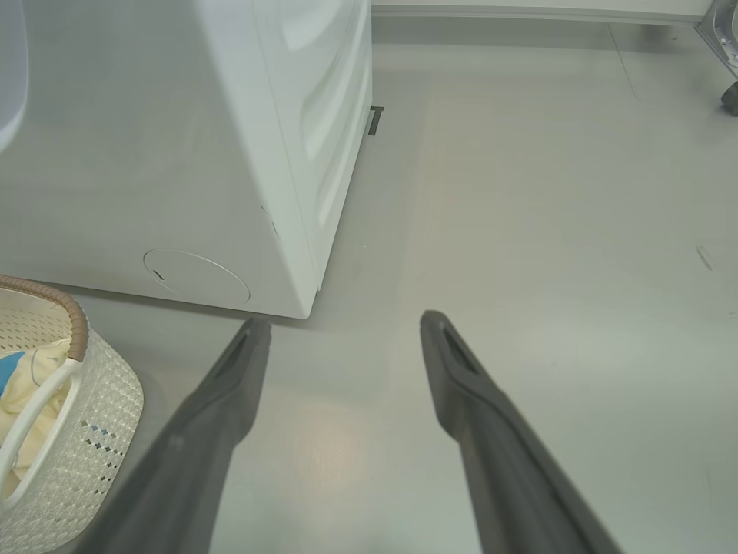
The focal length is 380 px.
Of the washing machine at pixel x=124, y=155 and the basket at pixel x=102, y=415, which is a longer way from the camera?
the basket
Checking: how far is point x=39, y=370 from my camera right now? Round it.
32 cm
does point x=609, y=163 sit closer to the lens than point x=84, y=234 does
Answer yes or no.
no
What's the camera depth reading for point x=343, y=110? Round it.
42 cm
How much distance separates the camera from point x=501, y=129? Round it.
61 cm
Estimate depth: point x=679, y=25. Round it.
68 cm
